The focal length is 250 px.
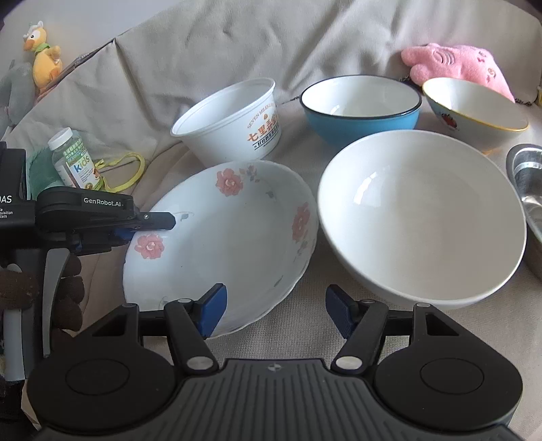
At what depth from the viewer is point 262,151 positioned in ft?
0.961

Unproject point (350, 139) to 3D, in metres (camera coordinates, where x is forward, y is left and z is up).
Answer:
(0.234, -0.075, 0.090)

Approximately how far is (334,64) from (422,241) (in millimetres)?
373

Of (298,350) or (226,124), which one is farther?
(226,124)

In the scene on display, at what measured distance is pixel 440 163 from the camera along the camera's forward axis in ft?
0.592

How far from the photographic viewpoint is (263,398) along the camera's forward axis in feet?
0.148

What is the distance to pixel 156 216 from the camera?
0.748 feet

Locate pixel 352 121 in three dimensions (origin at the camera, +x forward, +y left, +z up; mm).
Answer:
(210, -71, 100)

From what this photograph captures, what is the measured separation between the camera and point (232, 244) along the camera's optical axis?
236 mm

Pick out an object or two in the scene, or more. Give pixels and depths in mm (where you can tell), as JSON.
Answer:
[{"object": "large white bowl", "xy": [423, 221], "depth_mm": 197}, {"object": "white plastic tub", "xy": [234, 126], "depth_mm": 251}, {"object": "blue bowl", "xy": [359, 112]}, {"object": "steel bowl", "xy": [528, 190]}, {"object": "vitamin bottle", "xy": [73, 159], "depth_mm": 359}, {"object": "pink plush", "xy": [457, 64], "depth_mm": 289}]

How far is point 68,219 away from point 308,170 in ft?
0.786

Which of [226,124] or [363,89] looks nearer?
[226,124]

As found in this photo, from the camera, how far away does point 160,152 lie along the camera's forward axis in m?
0.483

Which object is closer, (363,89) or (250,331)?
(250,331)

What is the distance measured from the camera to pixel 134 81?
41.4cm

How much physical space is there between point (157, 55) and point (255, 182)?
1.275ft

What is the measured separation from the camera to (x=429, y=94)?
0.778ft

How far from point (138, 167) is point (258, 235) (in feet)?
1.268
